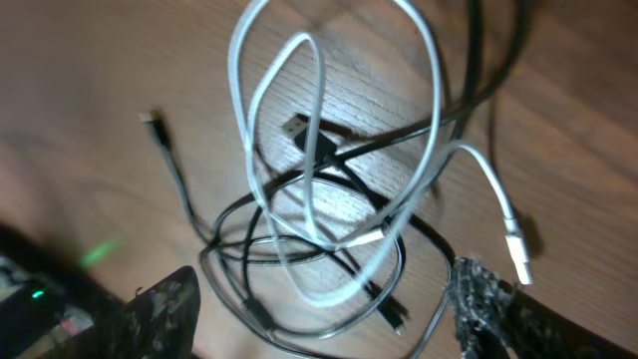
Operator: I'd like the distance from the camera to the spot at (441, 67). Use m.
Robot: 0.150 meters
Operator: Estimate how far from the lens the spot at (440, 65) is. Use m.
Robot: 0.150 meters
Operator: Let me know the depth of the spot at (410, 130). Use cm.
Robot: 16.9 centimeters
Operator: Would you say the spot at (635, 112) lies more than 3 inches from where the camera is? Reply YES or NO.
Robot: YES
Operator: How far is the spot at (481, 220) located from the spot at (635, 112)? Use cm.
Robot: 7.9 centimeters
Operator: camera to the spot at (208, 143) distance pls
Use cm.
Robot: 22.4 centimeters
